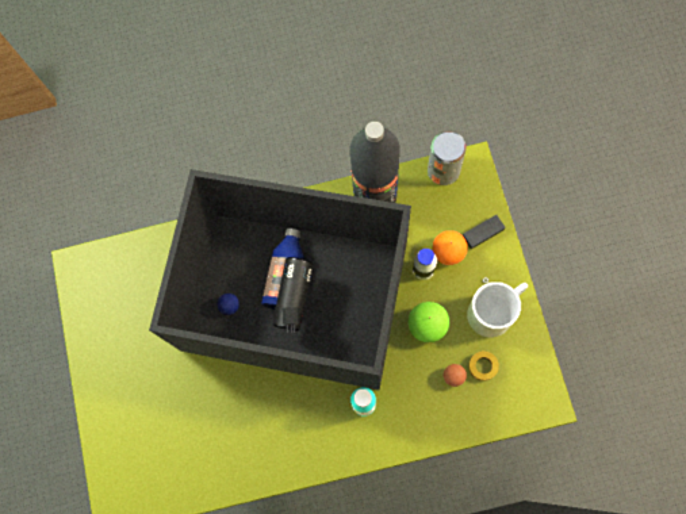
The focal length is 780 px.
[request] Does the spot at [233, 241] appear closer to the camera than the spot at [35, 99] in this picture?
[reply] yes
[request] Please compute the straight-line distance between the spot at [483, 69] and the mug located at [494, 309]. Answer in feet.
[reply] 4.4
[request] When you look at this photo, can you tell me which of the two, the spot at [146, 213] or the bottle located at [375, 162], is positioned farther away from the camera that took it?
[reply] spot at [146, 213]
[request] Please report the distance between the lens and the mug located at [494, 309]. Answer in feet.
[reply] 5.0
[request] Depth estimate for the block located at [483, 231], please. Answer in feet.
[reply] 5.1
